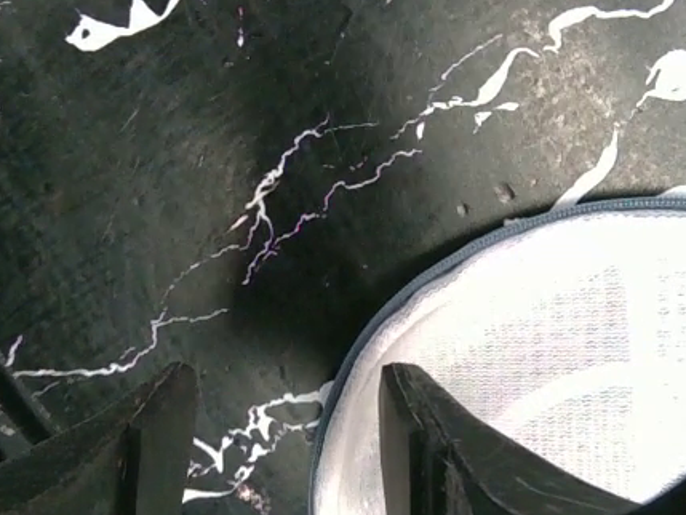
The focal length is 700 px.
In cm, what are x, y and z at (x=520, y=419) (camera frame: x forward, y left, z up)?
(15.7, -4.0, -3.7)

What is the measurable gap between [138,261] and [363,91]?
0.230 feet

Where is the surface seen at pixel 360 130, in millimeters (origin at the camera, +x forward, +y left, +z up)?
(162, -4, 29)

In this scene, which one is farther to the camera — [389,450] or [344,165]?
[344,165]

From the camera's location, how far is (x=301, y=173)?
16.5 centimetres

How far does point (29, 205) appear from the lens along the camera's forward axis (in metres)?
0.17

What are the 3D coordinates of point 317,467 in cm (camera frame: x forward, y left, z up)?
(17.4, 0.7, -5.4)

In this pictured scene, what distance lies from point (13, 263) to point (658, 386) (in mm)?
159

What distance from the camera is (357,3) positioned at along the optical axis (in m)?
0.15

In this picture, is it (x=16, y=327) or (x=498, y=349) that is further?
(x=16, y=327)

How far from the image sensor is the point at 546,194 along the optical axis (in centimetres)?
16.2

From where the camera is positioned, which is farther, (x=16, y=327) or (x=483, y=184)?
(x=16, y=327)

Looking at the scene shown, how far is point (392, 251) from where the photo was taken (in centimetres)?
16.8

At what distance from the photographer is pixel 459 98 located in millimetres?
158

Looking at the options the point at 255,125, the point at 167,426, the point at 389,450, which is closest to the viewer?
the point at 167,426

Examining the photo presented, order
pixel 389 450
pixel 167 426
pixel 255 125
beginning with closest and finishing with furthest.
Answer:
pixel 167 426, pixel 389 450, pixel 255 125

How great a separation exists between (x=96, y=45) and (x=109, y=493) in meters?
0.11

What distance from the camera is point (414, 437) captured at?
0.11m

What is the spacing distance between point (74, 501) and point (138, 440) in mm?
27

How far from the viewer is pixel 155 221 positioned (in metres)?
0.17

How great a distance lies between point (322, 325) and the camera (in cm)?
17.5

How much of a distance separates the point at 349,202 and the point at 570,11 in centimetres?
6.3

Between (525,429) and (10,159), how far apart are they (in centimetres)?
14.0
